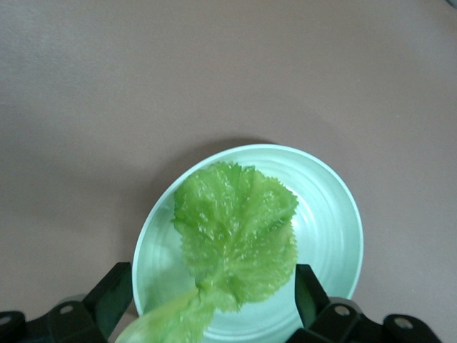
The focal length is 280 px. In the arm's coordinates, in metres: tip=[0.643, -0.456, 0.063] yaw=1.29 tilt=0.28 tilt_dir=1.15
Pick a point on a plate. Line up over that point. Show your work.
Plate: pixel (327, 223)
Going straight down, the gripper lands at: (202, 255)
Gap right in the image ≈ 0.119 m
Gap up in the image ≈ 0.004 m
Image right, in the arm's axes = (cos(yaw), sin(yaw)) = (cos(1.29), sin(1.29)) = (0.277, 0.961)
Image up, in the arm's axes = (-sin(yaw), cos(yaw)) = (-0.961, 0.277)
Move = gap right × image right + gap up × image up = 0.119 × (0.277, 0.961) + 0.004 × (-0.961, 0.277) = (0.029, 0.115) m
Goal = tip + move = (0.643, -0.456) + (0.029, 0.115) = (0.672, -0.341) m
Distance to move = √(0.029² + 0.115²) = 0.119 m
Lined up already (within 0.02 m)? 0.119 ≥ 0.02, so no
